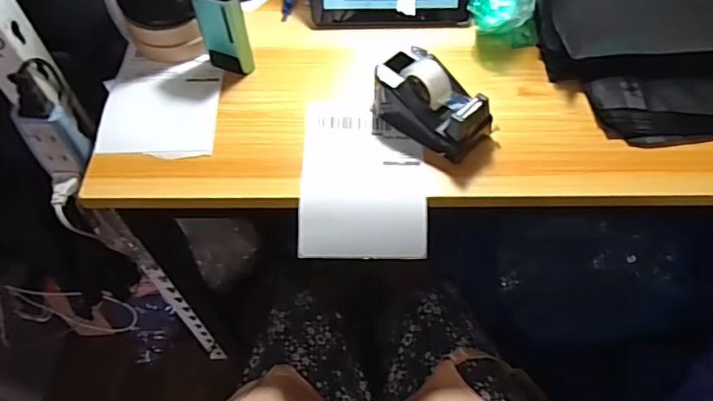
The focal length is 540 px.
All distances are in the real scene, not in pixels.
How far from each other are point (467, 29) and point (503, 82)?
0.235 feet

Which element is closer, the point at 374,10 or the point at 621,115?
the point at 621,115

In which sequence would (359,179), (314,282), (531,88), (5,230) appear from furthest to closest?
(314,282), (5,230), (531,88), (359,179)

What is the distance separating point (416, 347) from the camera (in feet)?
1.805

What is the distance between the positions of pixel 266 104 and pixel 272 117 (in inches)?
0.65

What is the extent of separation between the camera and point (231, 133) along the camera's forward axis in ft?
1.537

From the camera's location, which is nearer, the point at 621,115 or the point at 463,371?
the point at 621,115

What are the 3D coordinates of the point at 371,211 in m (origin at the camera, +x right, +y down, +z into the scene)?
(0.012, 0.009, 0.418)

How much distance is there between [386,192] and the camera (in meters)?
0.427

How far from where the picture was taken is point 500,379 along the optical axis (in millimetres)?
526

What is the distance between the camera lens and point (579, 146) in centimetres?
45.4

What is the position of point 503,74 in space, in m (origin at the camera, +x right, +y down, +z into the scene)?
(0.137, -0.118, 0.499)

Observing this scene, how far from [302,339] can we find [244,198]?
7.30 inches

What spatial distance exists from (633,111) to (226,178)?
0.346 m

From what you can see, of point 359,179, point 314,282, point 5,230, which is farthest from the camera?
point 314,282

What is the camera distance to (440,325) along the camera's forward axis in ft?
1.824

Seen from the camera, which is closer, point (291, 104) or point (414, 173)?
point (414, 173)

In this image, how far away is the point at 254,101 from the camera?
0.489 meters

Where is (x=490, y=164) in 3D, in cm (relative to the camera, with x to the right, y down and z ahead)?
(11.1, -3.0, 44.4)

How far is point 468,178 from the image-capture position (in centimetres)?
43.7

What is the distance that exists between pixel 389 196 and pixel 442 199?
0.142ft

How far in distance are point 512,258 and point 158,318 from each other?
2.078 feet

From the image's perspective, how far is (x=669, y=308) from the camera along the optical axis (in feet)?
2.870
